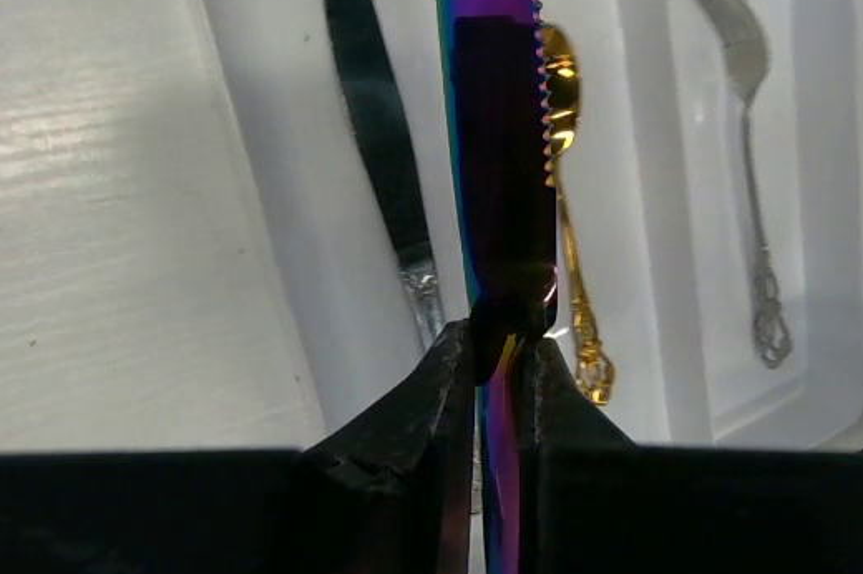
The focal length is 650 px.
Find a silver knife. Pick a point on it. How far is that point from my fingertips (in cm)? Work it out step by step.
Where the fingertips would meet: pixel (502, 346), depth ≈ 14.9 cm
Silver knife: pixel (379, 135), depth ≈ 22.8 cm
Ahead = object depth − fingertip depth = 22.8 − 14.9 = 7.9 cm
Right of the fingertips ≈ -4.7 cm
Down from the fingertips ≈ -6.5 cm
Straight-line distance = √(ahead² + right² + down²) = √(7.9² + (-4.7)² + (-6.5)²) = 11.3 cm
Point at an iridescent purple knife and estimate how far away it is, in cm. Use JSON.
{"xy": [497, 120], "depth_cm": 12.2}
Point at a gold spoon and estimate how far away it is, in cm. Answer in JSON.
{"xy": [565, 85], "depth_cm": 24.1}
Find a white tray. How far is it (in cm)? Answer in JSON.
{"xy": [827, 201], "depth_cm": 32.7}
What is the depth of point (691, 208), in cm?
30.5
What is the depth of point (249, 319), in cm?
22.2
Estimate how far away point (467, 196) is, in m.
0.128
